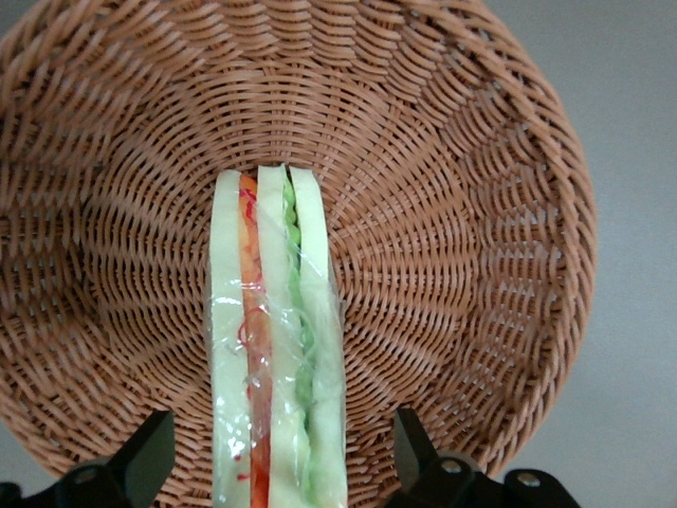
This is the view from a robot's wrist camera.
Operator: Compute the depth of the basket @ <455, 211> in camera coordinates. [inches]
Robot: ~8.8 inches
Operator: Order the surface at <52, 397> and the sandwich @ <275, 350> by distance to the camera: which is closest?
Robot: The sandwich @ <275, 350>
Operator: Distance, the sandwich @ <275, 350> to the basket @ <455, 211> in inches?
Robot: ~5.0 inches
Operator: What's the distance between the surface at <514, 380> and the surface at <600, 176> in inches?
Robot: ~5.0 inches
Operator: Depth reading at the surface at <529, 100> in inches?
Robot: ~6.7 inches
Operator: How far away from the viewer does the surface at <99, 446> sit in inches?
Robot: ~8.3 inches
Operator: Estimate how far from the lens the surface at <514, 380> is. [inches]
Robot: ~8.3 inches
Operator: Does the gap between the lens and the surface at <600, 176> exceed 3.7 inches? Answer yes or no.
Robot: Yes
